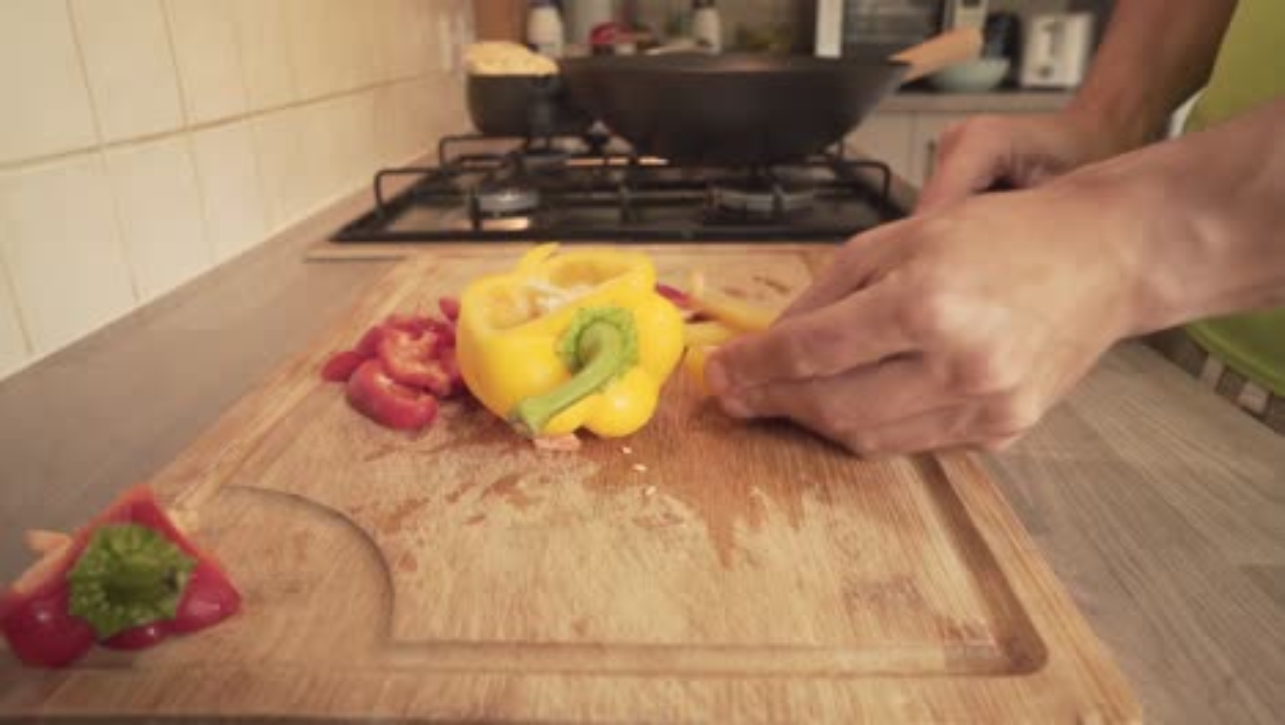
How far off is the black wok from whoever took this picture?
Around 99 cm
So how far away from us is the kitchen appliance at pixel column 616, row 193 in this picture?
Around 118 cm
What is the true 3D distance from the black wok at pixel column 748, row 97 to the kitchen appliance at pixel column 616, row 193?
Around 23 cm
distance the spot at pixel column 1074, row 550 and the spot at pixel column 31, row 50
Around 70 cm
